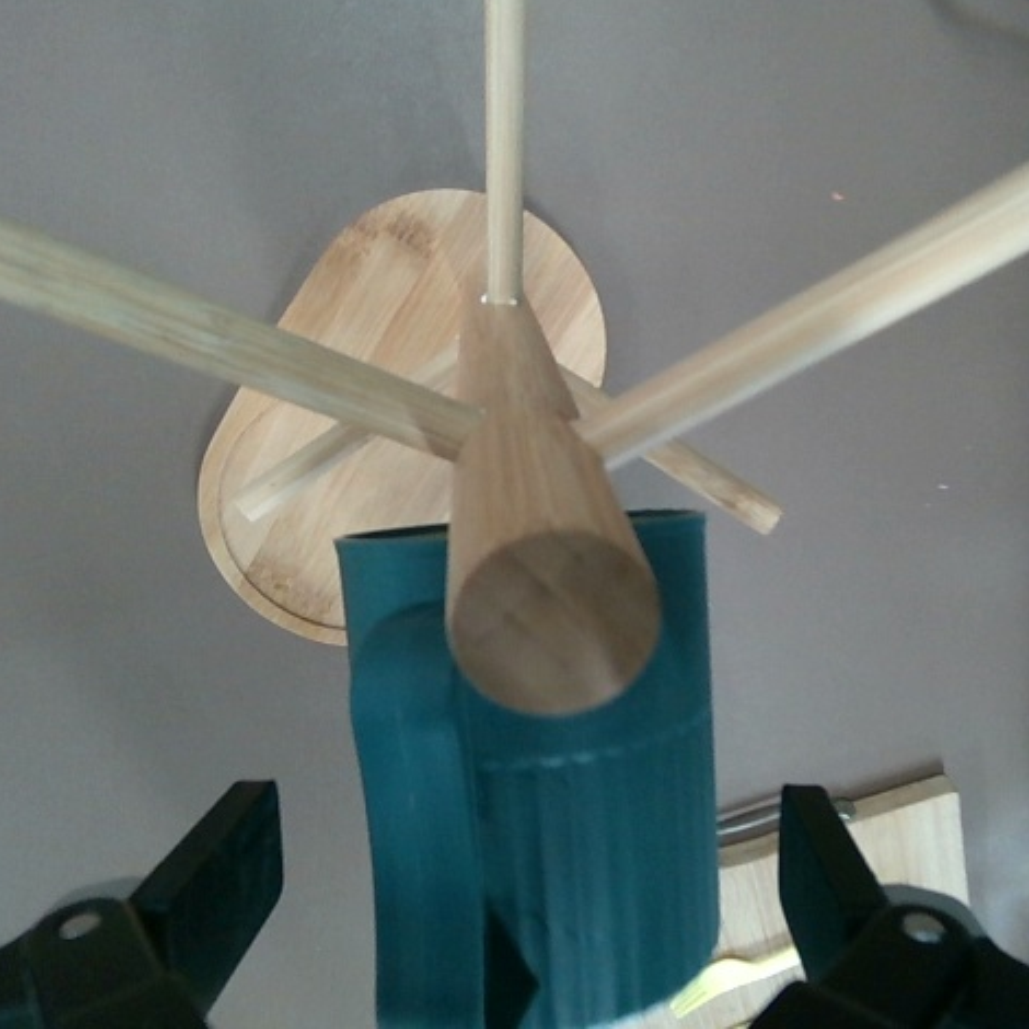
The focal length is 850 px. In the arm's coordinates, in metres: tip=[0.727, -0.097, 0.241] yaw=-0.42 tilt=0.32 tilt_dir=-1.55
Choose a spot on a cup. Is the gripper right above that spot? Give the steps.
Cup: pixel (526, 854)
Where the gripper would land: (529, 833)
Offset right in the image ≈ -0.002 m
Offset up in the image ≈ 0.017 m (measured in the arm's xy plane; from this camera angle, the point appears below the landing spot)
Image right, in the arm's axes = (cos(yaw), sin(yaw)) = (cos(-0.42), sin(-0.42)) = (0.913, -0.408)
Image up, in the arm's axes = (-sin(yaw), cos(yaw)) = (0.408, 0.913)
Move = offset right × image right + offset up × image up = -0.002 × (0.913, -0.408) + 0.017 × (0.408, 0.913) = (0.005, 0.016) m
Goal = tip + move = (0.727, -0.097) + (0.005, 0.016) = (0.732, -0.081) m
Distance to move = √(0.005² + 0.016²) = 0.017 m
Lined up (within 0.02 m)? 0.017 < 0.02, so yes
